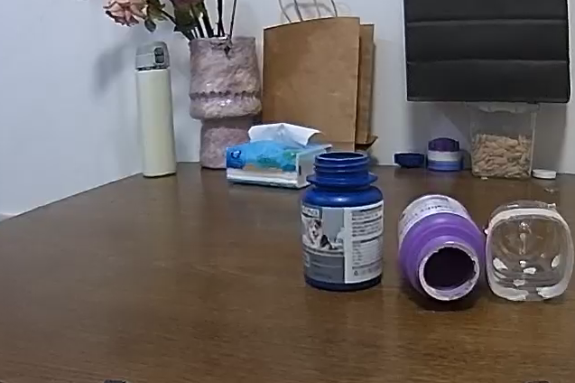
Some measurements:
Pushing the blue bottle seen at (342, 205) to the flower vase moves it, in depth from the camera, farther
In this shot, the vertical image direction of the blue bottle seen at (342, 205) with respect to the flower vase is down.
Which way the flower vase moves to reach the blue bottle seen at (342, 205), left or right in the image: right.
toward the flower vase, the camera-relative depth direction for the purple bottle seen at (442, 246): farther
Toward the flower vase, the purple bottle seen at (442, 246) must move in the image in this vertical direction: up.
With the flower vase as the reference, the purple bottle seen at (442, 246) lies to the right in the picture.
